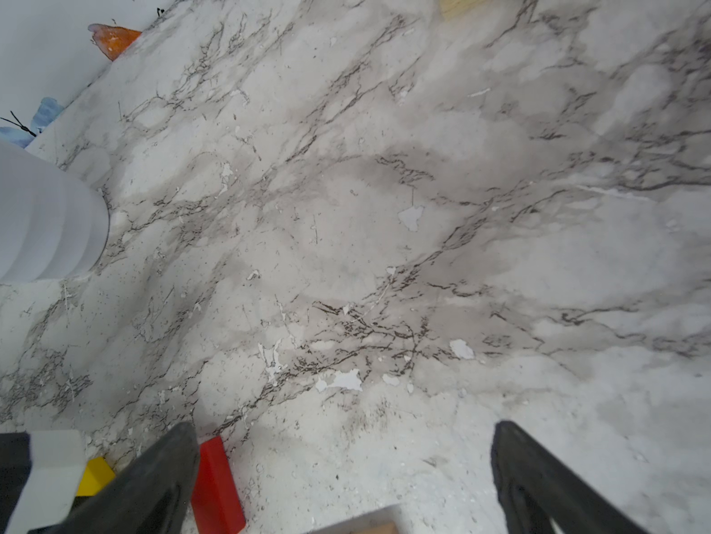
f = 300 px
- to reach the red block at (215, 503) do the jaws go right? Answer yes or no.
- no
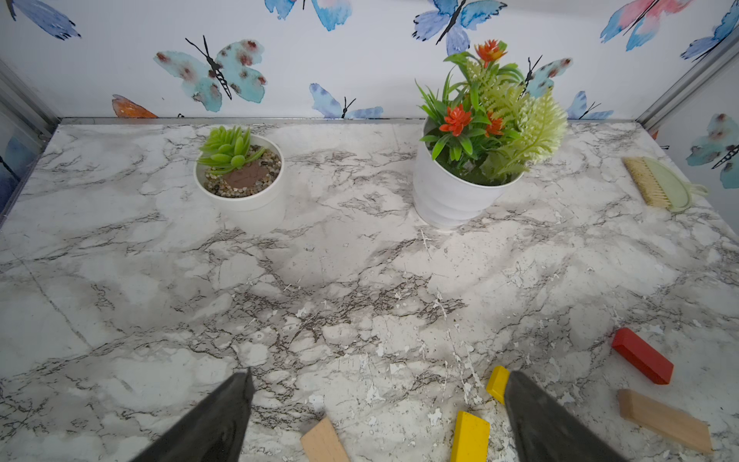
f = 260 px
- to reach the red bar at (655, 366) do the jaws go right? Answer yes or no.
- yes
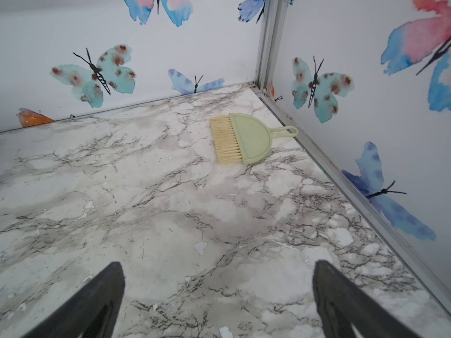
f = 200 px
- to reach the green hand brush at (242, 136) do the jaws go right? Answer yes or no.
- yes
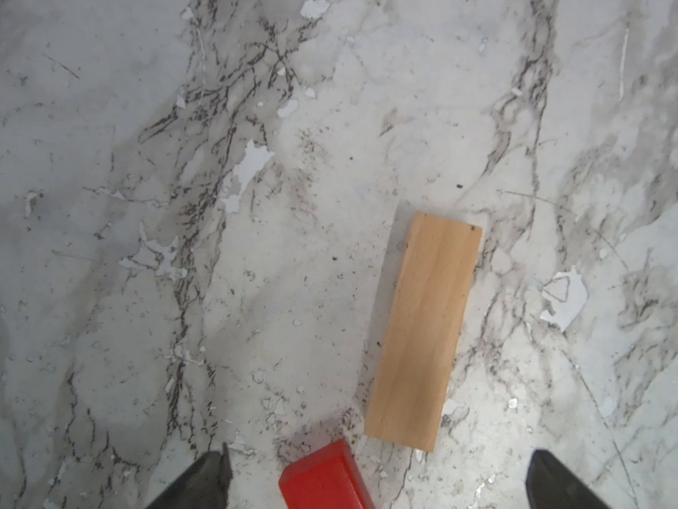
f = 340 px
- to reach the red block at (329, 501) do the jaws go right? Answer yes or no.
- no
